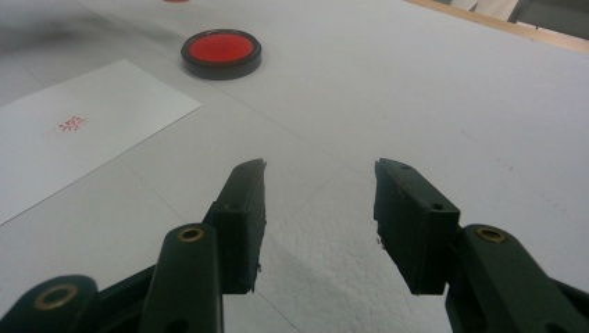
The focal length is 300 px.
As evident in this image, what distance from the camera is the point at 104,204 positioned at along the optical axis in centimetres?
16.3

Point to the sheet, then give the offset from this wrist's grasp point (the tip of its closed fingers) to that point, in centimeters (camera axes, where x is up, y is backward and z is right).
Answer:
[77,131], offset (3.0, -8.8, -15.4)

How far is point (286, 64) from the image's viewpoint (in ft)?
0.885

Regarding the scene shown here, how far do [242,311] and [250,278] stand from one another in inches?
2.42

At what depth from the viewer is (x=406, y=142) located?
0.206 meters

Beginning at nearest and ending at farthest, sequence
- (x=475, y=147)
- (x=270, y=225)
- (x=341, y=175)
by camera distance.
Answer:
(x=270, y=225), (x=341, y=175), (x=475, y=147)

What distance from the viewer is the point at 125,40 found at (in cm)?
28.7

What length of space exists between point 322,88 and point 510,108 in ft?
0.488

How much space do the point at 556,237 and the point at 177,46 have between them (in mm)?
317

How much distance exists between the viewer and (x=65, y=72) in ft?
0.809

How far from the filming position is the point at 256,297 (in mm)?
133

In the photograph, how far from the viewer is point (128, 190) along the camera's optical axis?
0.169 meters

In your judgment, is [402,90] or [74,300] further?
[402,90]

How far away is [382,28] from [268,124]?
0.672 feet

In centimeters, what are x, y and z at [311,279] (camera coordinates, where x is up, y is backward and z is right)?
(-5.3, -14.0, 0.8)

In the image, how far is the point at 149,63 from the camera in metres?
0.262

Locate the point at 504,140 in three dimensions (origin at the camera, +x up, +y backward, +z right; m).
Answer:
(0.018, -0.211, 0.148)

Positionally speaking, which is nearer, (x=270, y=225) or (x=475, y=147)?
(x=270, y=225)
